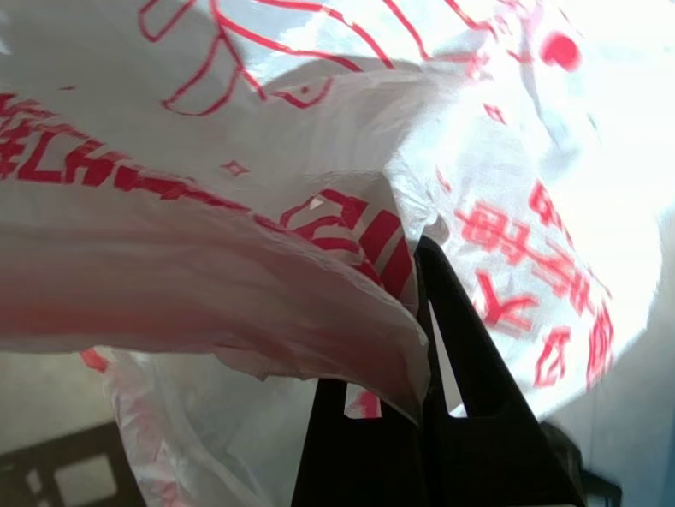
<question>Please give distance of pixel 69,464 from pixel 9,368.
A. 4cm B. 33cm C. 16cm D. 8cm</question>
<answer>C</answer>
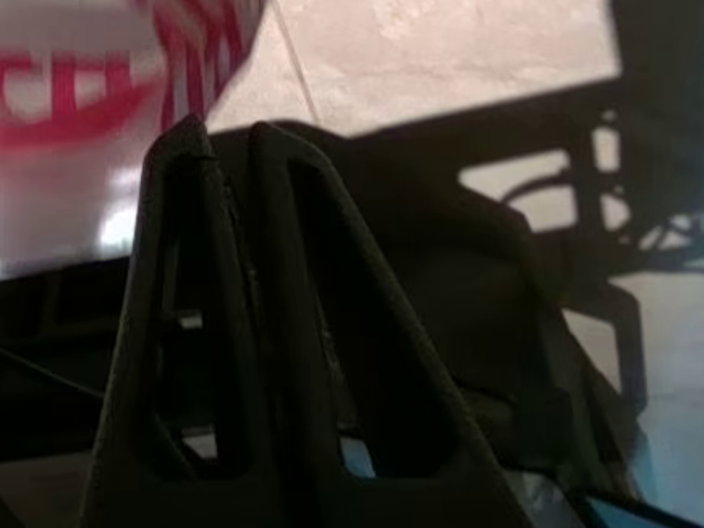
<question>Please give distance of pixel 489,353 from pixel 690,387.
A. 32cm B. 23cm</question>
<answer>A</answer>
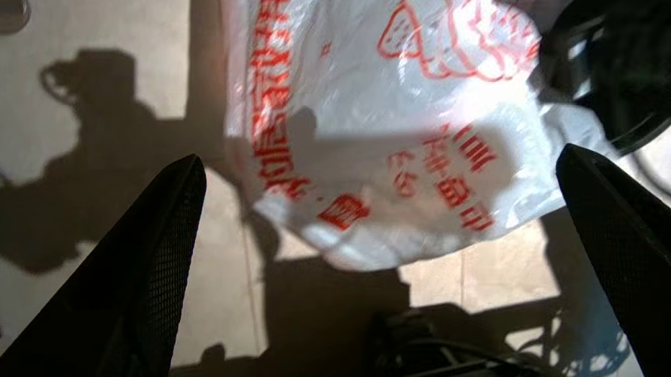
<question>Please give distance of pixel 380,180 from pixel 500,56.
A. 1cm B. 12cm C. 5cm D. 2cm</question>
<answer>B</answer>
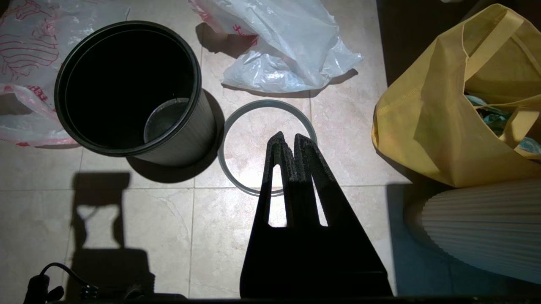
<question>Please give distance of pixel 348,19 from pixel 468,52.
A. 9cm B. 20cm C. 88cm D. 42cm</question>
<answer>D</answer>
